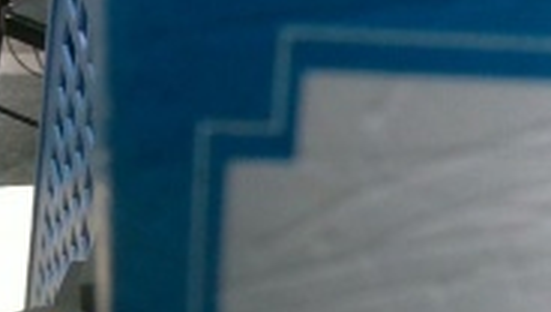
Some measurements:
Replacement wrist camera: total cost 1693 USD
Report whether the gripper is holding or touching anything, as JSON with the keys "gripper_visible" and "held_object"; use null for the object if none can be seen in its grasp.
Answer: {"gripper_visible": false, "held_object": null}
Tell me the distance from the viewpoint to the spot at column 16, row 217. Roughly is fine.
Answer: Approximately 45 centimeters
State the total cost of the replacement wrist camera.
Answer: 1693 USD
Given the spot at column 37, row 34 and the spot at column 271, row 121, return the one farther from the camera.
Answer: The spot at column 37, row 34
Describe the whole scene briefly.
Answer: A blurry close-up of a flat surface with a wide blue border and a grey area inside it fills most of the view. A thin pale line runs along the border, following its stepped corner. At the left are a light bluish patterned object, some dark shapes and a bright white patch.
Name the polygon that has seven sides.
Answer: A heptagon
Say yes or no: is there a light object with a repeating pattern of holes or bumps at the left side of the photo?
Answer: Yes, there is.
